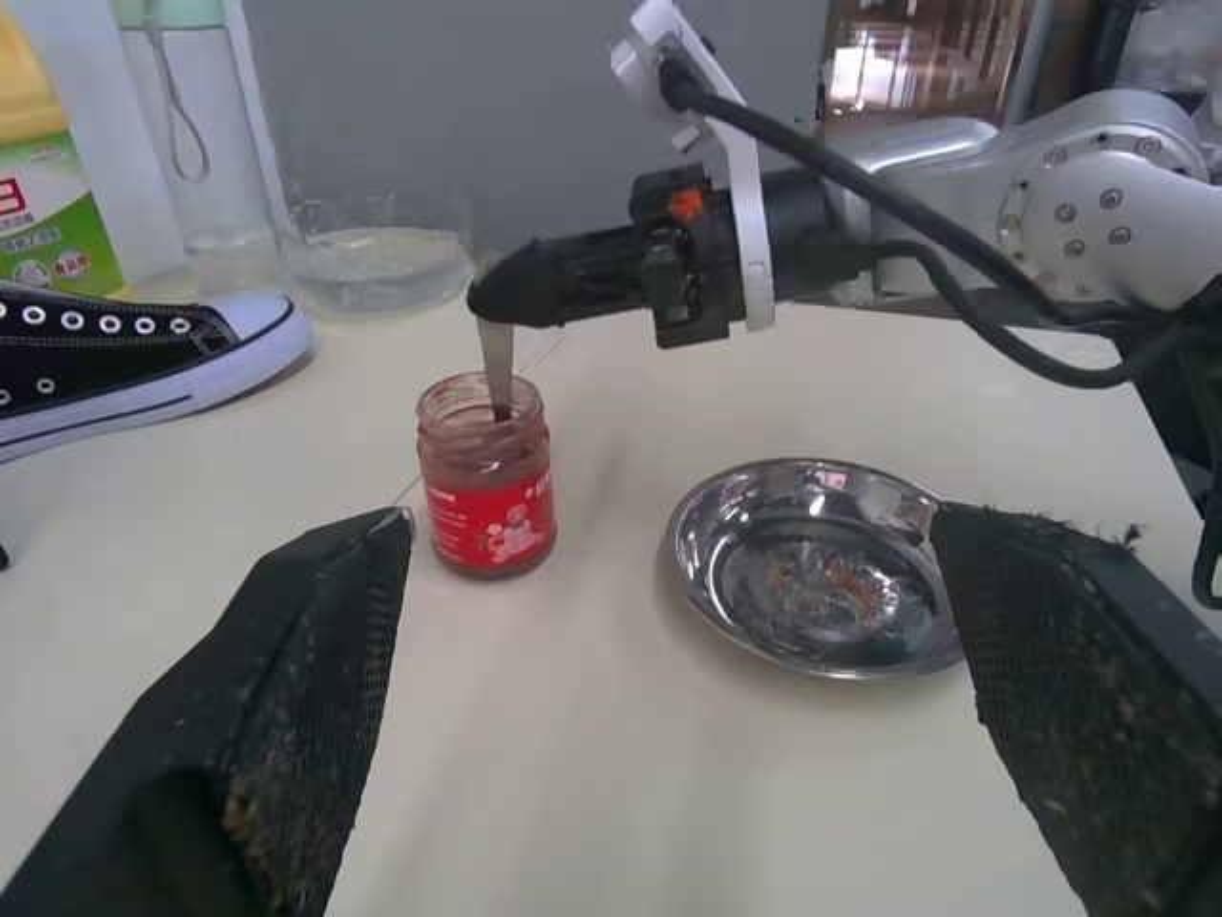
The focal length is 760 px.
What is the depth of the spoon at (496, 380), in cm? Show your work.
Physical size ≈ 3.6 cm
Edges: (496, 323), (496, 413)
Size in the image = 413 - 323 = 90 px
Depth = focal length * physical size / size in the image = 760 * 3.6 / 90 = 30.4 cm
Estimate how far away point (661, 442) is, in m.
0.43
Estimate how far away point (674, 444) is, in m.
0.43
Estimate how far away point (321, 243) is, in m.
0.57
